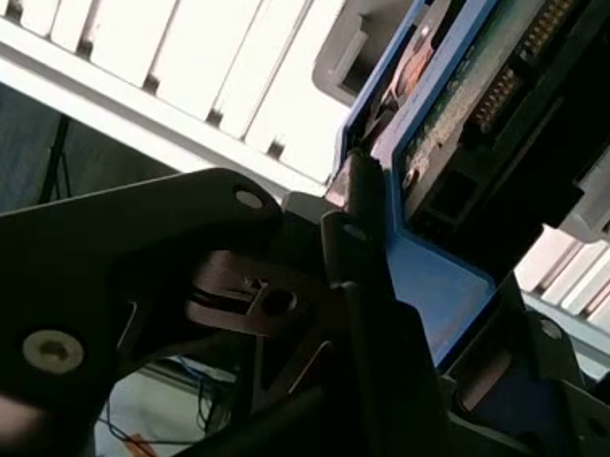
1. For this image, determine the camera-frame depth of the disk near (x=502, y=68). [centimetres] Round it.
12 cm
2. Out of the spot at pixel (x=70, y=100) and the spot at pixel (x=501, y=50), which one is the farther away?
the spot at pixel (x=70, y=100)
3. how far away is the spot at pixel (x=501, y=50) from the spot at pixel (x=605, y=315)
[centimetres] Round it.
36 cm
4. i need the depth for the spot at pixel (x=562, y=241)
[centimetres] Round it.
40 cm
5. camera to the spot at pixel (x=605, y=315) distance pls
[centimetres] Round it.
42 cm
